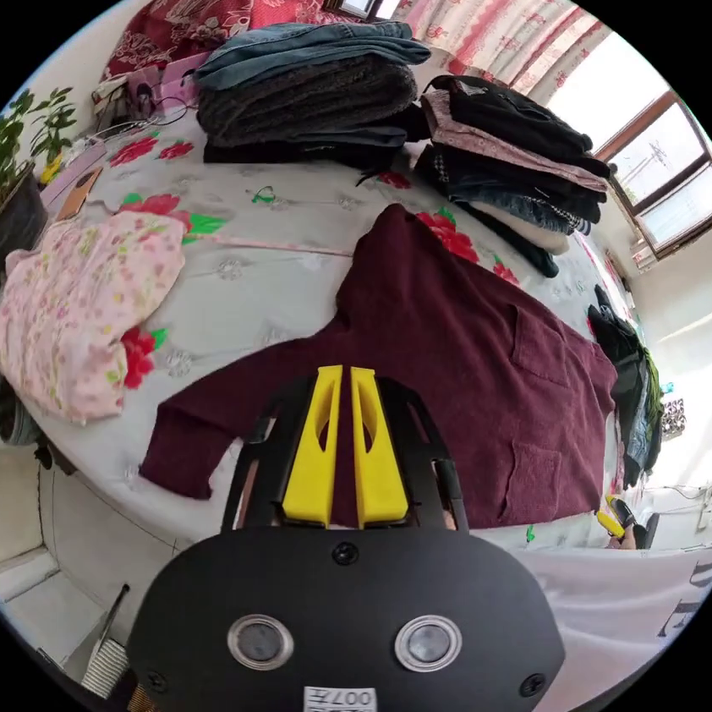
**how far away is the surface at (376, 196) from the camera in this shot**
around 45.2 cm

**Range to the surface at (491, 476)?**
around 32.8 cm

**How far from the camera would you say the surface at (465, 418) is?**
around 34.4 cm

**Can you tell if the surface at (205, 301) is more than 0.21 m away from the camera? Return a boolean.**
true

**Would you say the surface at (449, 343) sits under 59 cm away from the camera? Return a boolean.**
true

